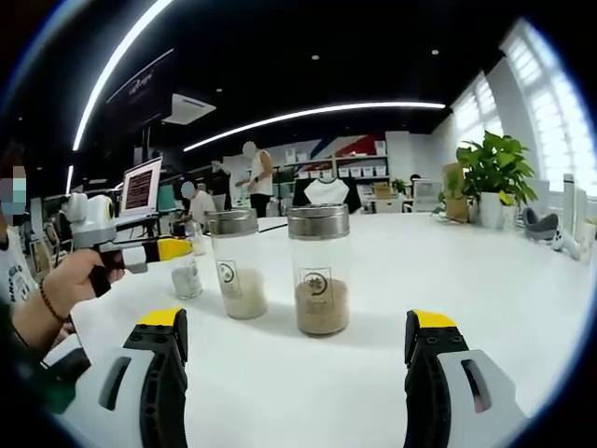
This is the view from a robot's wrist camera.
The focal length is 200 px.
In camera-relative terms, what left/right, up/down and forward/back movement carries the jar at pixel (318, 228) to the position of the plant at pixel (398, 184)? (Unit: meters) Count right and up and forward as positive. +1.614, +0.637, +2.660
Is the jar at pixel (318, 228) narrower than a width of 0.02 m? No
